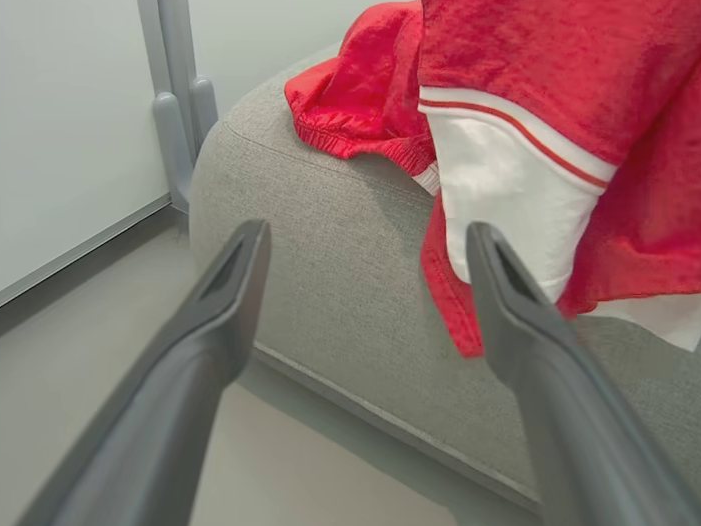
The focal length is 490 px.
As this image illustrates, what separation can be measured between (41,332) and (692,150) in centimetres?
71.3

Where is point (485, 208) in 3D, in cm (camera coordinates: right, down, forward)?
(7.4, -3.0, 26.2)

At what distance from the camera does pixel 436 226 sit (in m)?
0.326

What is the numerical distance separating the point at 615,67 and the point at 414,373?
0.895ft

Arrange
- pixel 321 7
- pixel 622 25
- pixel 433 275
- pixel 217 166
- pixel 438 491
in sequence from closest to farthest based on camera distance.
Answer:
pixel 622 25
pixel 433 275
pixel 217 166
pixel 438 491
pixel 321 7

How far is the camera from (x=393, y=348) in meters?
0.396

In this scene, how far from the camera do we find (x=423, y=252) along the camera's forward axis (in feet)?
1.113

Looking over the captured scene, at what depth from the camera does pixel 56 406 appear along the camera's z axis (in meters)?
0.563

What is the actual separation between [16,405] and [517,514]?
0.559 m

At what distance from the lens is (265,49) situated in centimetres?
80.2

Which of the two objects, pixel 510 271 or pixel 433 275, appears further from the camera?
pixel 433 275

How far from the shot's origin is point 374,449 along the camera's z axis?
554mm

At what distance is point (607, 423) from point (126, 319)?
2.251 ft

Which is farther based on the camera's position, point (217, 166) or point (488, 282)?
point (217, 166)

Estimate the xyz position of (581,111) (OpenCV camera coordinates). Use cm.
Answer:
(10.3, -6.7, 20.8)

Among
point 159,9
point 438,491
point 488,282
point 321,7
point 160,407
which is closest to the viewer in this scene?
point 160,407

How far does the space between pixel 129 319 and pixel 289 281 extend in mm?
351

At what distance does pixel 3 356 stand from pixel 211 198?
0.386m

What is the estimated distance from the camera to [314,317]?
0.427 m

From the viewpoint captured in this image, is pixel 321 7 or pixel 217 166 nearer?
pixel 217 166

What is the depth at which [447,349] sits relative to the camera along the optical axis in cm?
36.5

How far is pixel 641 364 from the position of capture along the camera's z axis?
310 mm

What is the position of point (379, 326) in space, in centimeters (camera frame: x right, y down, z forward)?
(2.3, 4.9, 39.0)
